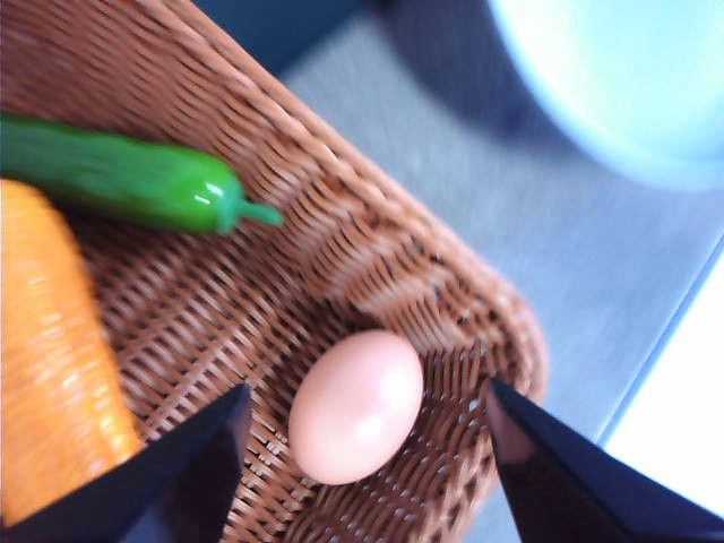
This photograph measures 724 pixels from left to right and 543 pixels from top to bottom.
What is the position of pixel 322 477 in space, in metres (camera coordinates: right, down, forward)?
(-0.019, 0.073, 0.182)

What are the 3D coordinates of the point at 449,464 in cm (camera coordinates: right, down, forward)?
(2.5, 6.6, 17.6)

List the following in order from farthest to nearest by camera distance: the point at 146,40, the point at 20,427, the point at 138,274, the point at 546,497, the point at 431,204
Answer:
1. the point at 431,204
2. the point at 138,274
3. the point at 146,40
4. the point at 20,427
5. the point at 546,497

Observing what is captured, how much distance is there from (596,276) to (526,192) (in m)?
0.058

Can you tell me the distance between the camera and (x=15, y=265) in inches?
6.17

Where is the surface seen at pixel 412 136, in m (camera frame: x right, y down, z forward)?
(0.018, -0.067, 0.257)

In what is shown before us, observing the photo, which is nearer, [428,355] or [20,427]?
[20,427]

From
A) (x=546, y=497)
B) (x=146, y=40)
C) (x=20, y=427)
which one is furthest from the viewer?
(x=146, y=40)

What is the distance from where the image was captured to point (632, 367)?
268mm

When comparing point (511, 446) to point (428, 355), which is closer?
point (511, 446)

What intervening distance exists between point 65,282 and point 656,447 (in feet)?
0.905

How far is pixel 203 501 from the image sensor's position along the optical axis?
95mm

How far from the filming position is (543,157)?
0.274 metres

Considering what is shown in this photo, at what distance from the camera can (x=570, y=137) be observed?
0.280 metres

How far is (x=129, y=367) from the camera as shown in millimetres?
199

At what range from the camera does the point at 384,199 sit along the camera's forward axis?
0.180 m

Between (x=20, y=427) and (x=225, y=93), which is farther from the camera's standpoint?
(x=225, y=93)

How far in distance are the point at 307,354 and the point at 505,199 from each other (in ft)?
0.422

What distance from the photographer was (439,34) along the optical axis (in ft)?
0.882

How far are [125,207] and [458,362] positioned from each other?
0.136 metres

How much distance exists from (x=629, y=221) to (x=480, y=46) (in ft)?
0.406

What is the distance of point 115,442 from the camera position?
16.3 cm

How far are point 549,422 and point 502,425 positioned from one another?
0.012m
